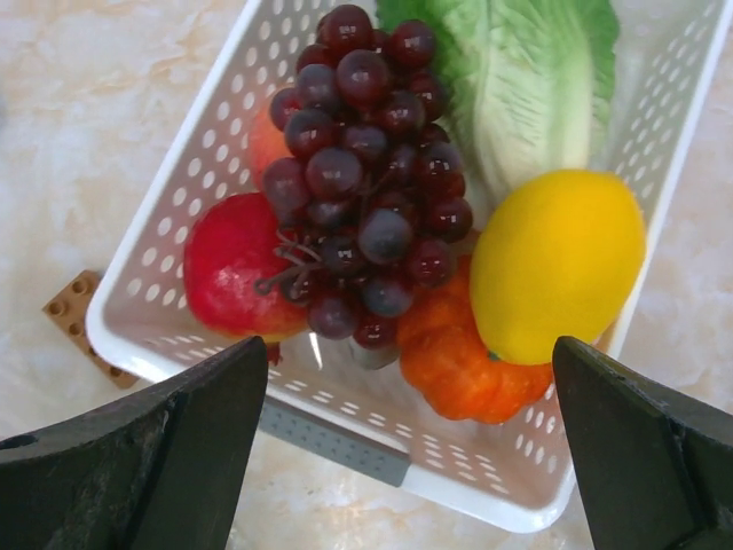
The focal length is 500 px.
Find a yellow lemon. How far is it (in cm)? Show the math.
Location: (559, 254)
Edge pixels: (472, 266), (640, 266)
Span in pixels = 640 - 472 = 168 px
Actual span ≈ 6.4 cm
Distance from the camera = focal length · actual span / span in pixels = 500 · 6.4 / 168 = 19.0 cm
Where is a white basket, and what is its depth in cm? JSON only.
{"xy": [138, 323], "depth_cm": 21.5}
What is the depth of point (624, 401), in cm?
9.9
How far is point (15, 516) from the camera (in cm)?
5.6
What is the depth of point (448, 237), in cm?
20.1
